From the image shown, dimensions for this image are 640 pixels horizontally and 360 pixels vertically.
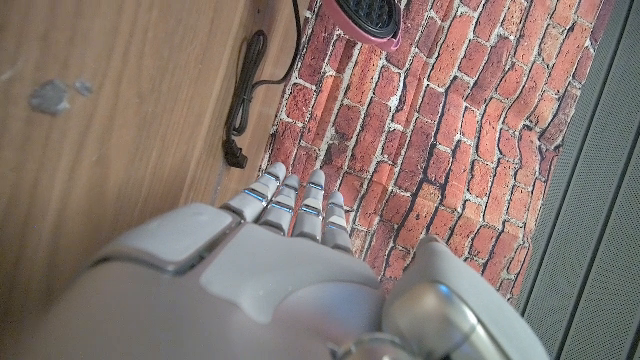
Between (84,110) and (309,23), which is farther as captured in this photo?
(309,23)

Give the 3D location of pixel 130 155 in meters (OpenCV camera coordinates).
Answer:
(-0.122, -0.019, 0.141)

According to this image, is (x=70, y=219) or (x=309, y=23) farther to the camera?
(x=309, y=23)

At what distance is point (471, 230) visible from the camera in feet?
2.08

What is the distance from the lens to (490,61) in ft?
2.06

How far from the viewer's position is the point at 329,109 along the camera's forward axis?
59.0cm

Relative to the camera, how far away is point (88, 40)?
0.10 metres

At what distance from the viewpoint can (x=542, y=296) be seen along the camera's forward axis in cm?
119.1

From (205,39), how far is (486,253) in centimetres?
79.1

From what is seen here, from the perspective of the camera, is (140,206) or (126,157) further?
(140,206)

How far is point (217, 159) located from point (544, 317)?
169.6cm

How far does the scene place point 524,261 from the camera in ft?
2.19

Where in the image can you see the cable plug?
(244,98)

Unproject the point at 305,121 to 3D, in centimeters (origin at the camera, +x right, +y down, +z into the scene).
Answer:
(-4.9, -16.2, 58.6)

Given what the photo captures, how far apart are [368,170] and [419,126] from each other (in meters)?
0.18

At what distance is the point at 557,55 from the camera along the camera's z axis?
648 mm

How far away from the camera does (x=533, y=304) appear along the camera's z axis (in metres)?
1.22

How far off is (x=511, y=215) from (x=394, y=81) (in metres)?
0.49
